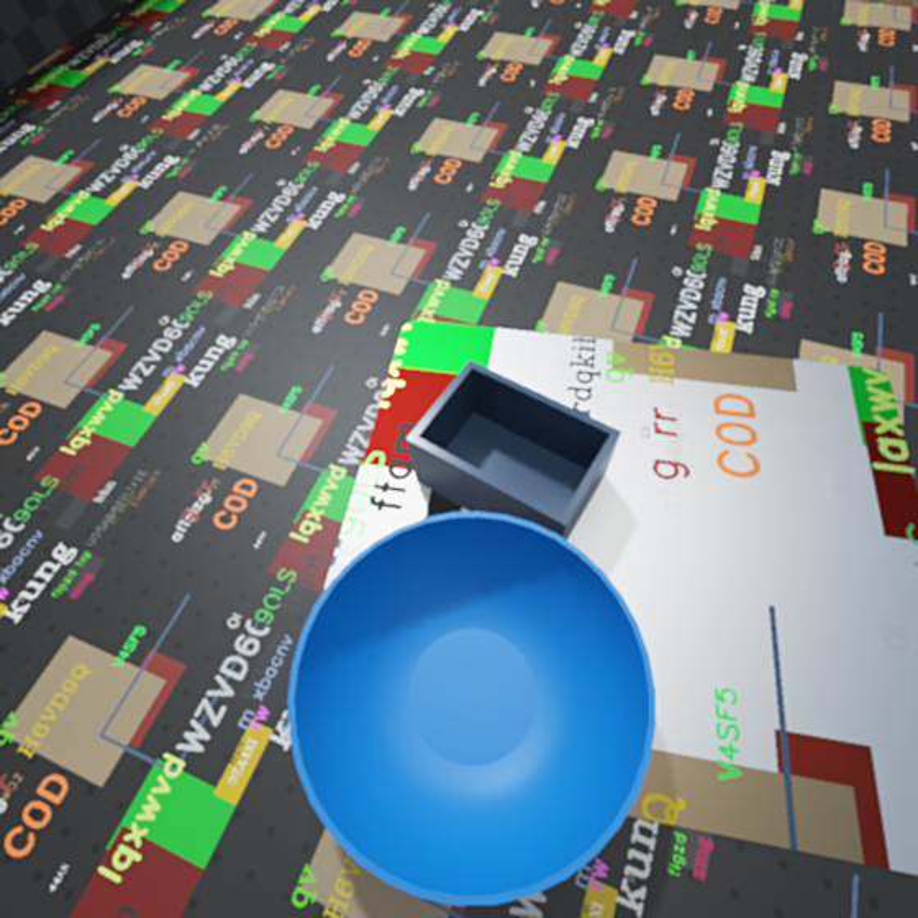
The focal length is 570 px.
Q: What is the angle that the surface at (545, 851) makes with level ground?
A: 63°
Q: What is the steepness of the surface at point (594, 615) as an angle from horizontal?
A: 60°
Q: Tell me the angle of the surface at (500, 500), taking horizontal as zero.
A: 89°
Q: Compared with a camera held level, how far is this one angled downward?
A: 60°
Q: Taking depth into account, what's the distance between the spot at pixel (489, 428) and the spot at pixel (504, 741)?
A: 196 mm
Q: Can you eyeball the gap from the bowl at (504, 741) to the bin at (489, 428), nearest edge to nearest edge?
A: 8 mm
